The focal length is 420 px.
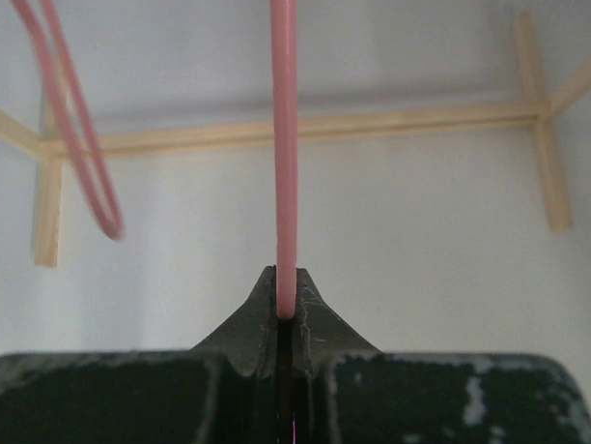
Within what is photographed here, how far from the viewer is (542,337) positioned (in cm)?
45.2

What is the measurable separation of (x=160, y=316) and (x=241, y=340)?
0.429 meters

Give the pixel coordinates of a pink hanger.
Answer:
[284, 137]

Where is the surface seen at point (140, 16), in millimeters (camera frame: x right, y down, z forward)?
(-209, -276, 556)

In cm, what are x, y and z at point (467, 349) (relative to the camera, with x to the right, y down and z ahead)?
(18.9, 14.0, 45.3)

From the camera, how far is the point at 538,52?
51.0cm

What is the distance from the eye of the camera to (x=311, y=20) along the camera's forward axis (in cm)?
54.5

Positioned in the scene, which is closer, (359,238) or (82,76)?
(359,238)

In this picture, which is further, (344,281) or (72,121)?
(72,121)

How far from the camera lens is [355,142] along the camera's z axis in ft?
1.661

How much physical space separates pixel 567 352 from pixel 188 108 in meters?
0.523

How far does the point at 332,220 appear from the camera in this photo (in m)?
0.490

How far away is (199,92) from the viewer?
1.740 ft

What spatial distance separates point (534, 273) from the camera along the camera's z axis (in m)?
0.466

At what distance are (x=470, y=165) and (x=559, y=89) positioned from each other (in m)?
0.118

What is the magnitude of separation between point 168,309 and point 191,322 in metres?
0.032

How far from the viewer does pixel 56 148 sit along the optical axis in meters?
0.521
